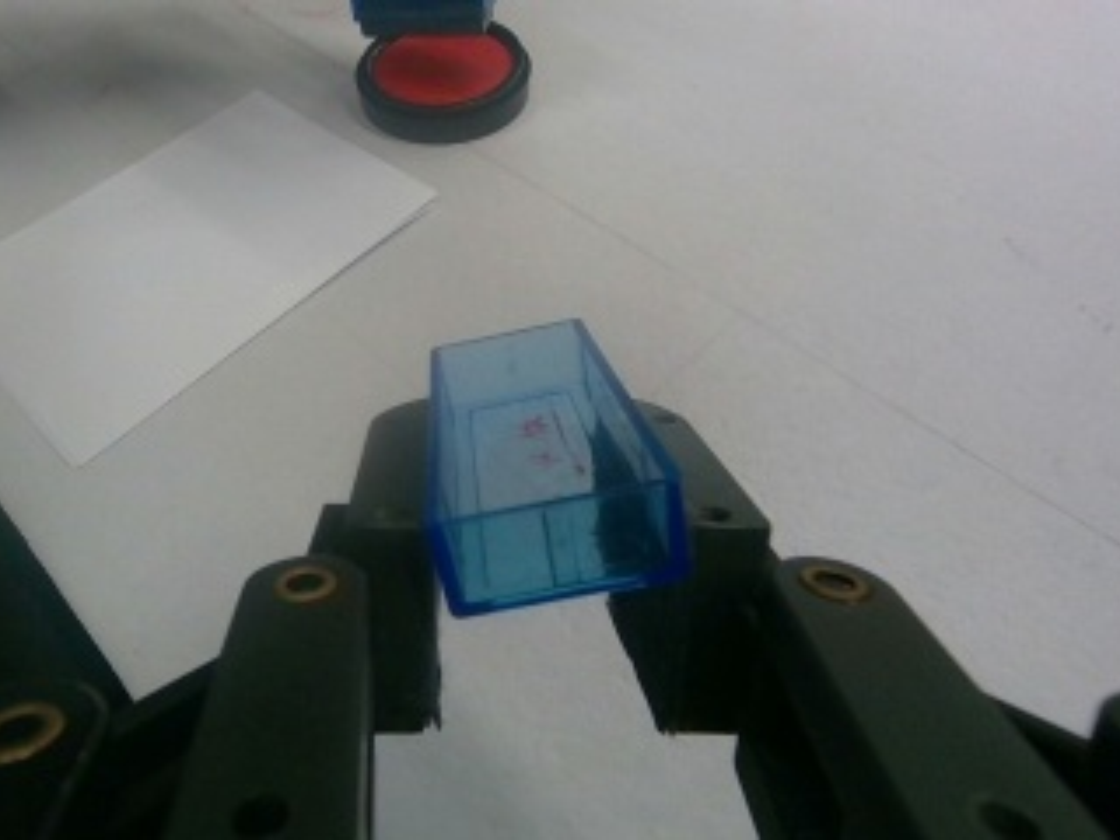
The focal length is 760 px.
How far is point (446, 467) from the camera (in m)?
0.085
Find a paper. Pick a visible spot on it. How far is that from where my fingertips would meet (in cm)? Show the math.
Where the fingertips would meet: pixel (513, 463), depth: about 11.2 cm
Paper: pixel (180, 264), depth: about 26.2 cm
Forward = object depth - fingertip depth = 26.2 - 11.2 = 15.0 cm
Right of the fingertips: about -10.3 cm
Down from the fingertips: about -6.0 cm
Total distance = sqrt(forward^2 + right^2 + down^2) = sqrt(15.0^2 + (-10.3)^2 + (-6.0)^2) = 19.2 cm
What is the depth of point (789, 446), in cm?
21.1
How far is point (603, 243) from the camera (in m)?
0.258
